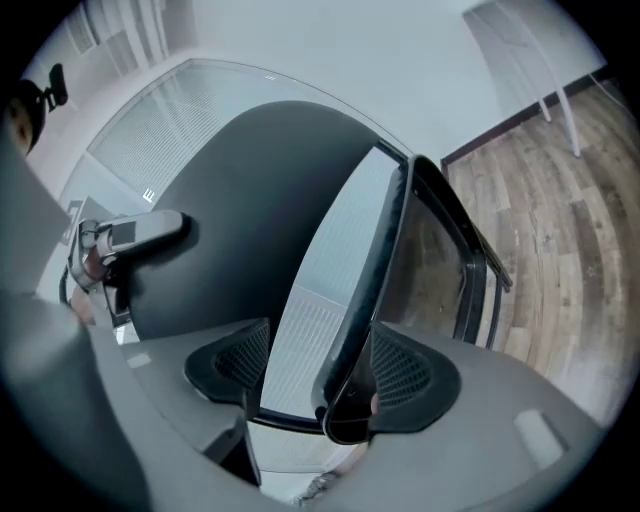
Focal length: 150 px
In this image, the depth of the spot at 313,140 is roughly 6.6 inches.
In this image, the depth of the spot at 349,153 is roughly 7.0 inches.
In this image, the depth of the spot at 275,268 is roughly 5.4 inches.
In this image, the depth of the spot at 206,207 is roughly 5.0 inches.
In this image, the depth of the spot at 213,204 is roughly 5.0 inches.
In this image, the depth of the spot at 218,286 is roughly 4.7 inches.
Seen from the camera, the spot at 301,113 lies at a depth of 6.8 inches.
